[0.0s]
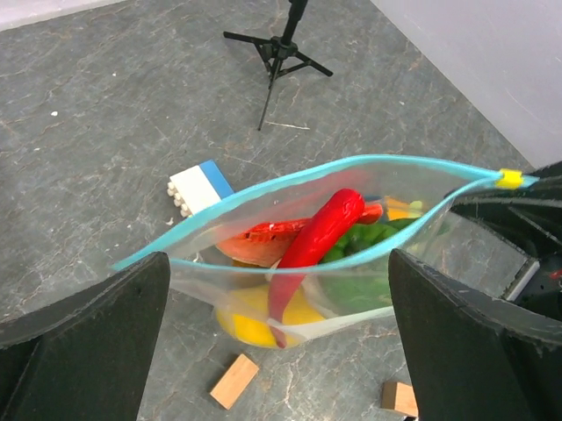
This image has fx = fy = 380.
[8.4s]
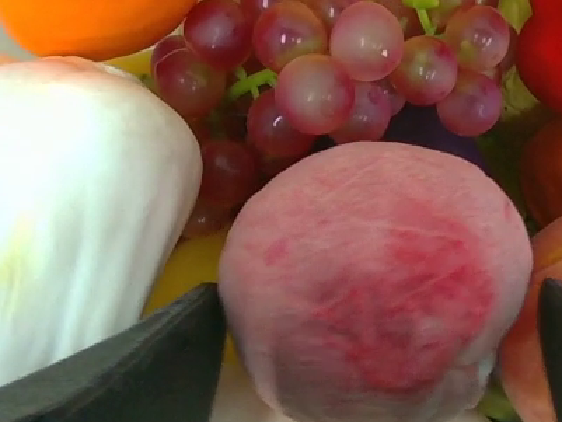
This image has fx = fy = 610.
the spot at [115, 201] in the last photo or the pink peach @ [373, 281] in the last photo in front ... the pink peach @ [373, 281] in the last photo
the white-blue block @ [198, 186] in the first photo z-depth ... 0.451 m
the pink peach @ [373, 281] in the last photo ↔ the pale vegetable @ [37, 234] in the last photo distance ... 0.068 m
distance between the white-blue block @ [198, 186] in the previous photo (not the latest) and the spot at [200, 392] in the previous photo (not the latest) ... 0.225 m
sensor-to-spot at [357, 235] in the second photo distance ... 0.115 m
